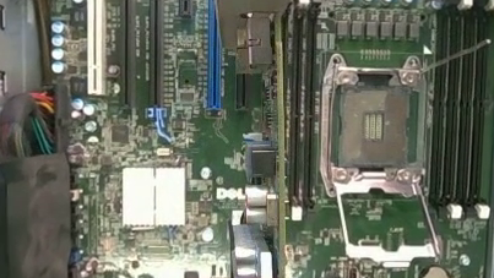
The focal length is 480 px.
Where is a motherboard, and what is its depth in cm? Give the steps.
Location: (389, 33)
Edge pixels: (72, 101), (493, 103)
Size in the image = √((493 - 72)² + (103 - 101)²) = 421 px
Real size ≈ 30.2 cm
Depth = focal length · real size / size in the image = 480 · 30.2 / 421 = 34.4 cm
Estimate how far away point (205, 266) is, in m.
0.354
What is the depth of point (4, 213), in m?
0.230
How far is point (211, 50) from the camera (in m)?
0.339
